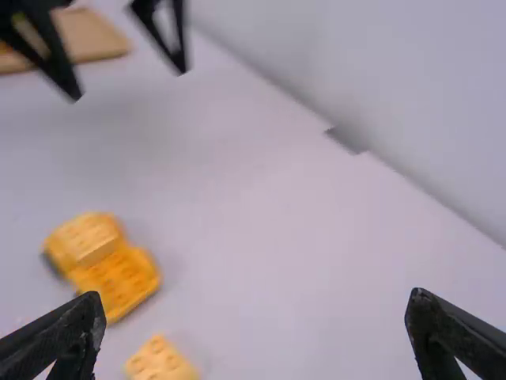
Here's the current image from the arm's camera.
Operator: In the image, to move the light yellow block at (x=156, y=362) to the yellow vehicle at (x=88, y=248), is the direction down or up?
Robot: Up.
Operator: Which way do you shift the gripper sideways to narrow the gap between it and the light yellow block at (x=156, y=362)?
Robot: Left.
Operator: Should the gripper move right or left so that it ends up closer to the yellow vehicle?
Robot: Left.
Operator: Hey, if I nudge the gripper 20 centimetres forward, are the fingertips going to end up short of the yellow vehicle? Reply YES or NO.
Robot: NO.
